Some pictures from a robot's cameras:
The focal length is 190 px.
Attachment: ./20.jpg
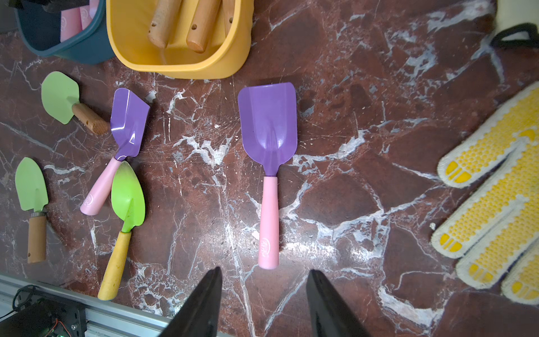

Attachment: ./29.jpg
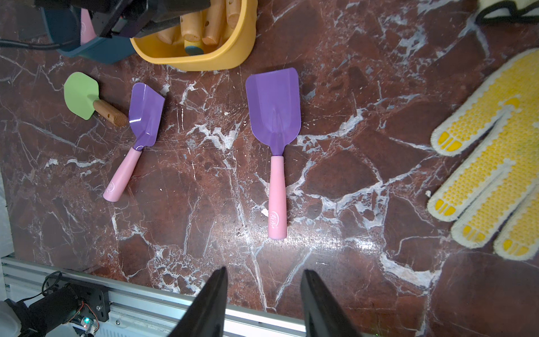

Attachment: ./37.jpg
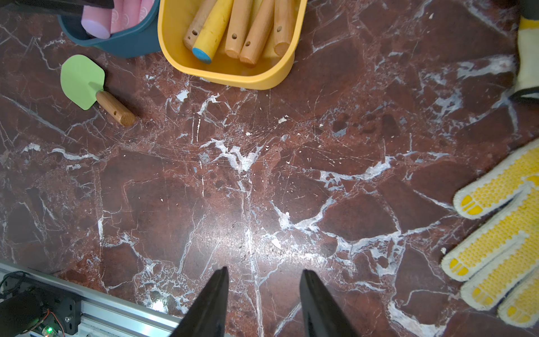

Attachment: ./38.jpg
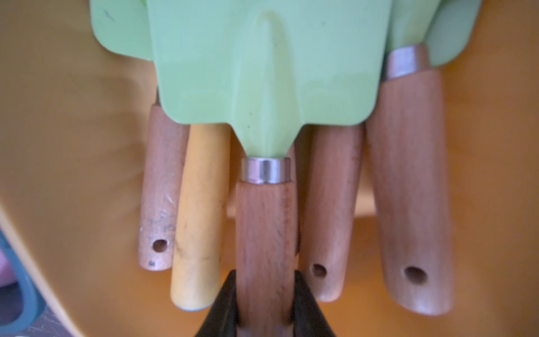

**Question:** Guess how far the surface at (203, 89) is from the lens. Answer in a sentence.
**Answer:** The surface at (203, 89) has a depth from the camera of 6.5 centimetres.

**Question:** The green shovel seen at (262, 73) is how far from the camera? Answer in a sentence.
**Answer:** Along the camera's viewing axis, the green shovel seen at (262, 73) is 6.2 centimetres out.

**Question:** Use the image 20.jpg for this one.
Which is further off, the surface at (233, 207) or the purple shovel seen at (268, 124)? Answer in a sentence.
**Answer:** Of the two, the surface at (233, 207) and the purple shovel seen at (268, 124), the farther is the surface at (233, 207).

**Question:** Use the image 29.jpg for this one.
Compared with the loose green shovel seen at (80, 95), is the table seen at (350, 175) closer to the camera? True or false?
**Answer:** true

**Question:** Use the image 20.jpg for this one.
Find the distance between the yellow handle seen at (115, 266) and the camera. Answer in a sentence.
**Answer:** The depth of the yellow handle seen at (115, 266) is 30.5 centimetres.

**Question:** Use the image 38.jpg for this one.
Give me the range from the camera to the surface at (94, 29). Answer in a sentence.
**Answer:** From where the picture was taken, the surface at (94, 29) is about 8.1 centimetres away.

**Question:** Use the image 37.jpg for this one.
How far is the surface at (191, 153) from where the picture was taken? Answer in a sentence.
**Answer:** The estimated depth of the surface at (191, 153) from the camera is 29.1 centimetres.

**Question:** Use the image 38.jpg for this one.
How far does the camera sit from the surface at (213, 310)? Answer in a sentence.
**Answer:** The camera is separated from the surface at (213, 310) by 6.7 centimetres.

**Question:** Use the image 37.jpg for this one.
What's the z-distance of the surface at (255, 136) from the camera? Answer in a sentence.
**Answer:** The picture puts the surface at (255, 136) at a depth of 26.6 centimetres.

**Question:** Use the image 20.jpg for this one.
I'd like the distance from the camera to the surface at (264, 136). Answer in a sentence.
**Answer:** The distance from the camera to the surface at (264, 136) is 23.4 centimetres.

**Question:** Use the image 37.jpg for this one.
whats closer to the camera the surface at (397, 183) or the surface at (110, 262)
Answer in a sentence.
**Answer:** Between the surface at (397, 183) and the surface at (110, 262), the one more in the foreground is the surface at (397, 183).

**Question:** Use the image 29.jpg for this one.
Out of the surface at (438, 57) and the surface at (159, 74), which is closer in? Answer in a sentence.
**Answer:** Comparing the surface at (438, 57) and the surface at (159, 74), the smaller distance from the camera belongs to the surface at (438, 57).

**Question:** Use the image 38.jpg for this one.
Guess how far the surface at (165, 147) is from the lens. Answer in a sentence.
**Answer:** Looking through the camera, the surface at (165, 147) is about 8.8 centimetres away.

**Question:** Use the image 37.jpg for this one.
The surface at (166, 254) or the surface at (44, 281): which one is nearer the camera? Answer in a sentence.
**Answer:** In the depth comparison of the surface at (166, 254) and the surface at (44, 281), the closer one is the surface at (166, 254).

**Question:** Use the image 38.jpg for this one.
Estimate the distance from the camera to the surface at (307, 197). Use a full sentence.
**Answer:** The distance between the camera and the surface at (307, 197) comes out to 8.6 centimetres.

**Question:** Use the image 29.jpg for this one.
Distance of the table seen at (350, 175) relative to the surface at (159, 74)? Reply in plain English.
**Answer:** Straight-line distance, the surface at (159, 74) to the table seen at (350, 175): 33.0 centimetres.

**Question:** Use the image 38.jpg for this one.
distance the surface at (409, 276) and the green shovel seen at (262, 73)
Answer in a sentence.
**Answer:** The distance of the surface at (409, 276) from the green shovel seen at (262, 73) is about 8.4 centimetres.

